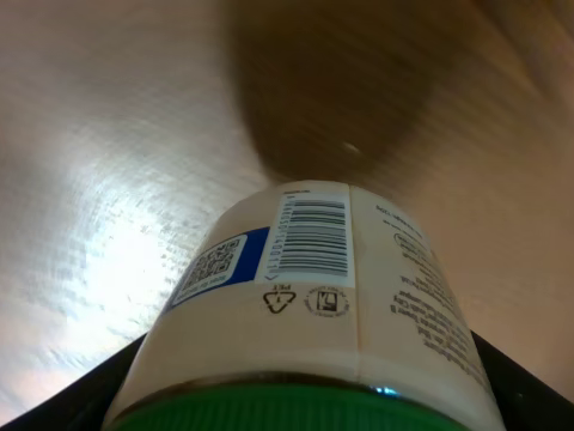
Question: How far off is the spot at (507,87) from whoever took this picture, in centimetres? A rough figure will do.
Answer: 15cm

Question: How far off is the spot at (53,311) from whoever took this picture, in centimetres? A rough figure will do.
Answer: 17cm

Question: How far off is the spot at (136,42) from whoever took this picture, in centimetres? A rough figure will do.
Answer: 13cm

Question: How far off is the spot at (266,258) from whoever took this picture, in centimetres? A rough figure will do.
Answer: 7cm

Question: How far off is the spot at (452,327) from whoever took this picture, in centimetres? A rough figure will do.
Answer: 7cm

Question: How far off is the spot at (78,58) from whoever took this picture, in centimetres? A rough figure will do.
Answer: 13cm

